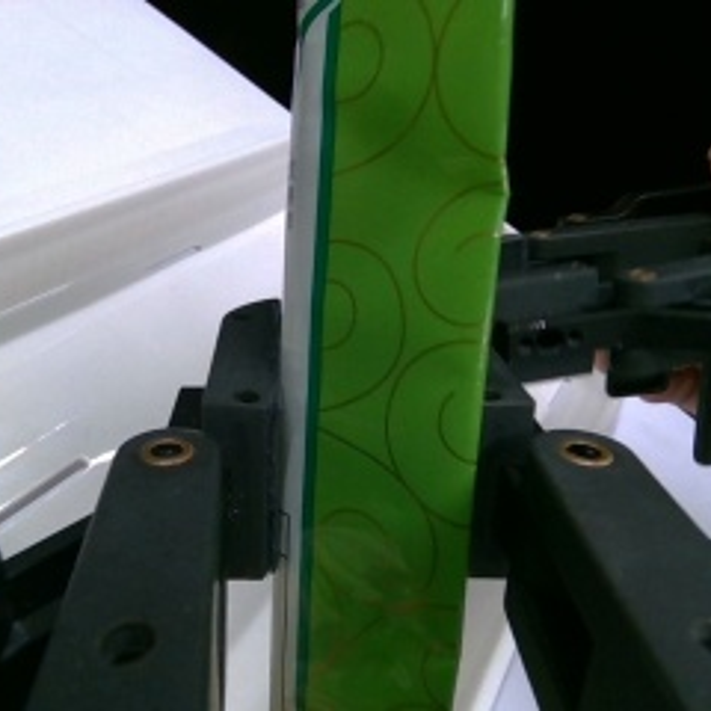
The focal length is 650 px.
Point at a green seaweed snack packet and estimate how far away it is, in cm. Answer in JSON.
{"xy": [401, 81], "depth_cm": 6.8}
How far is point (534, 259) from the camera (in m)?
0.169
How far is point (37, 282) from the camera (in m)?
0.241
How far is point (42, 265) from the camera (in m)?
0.238
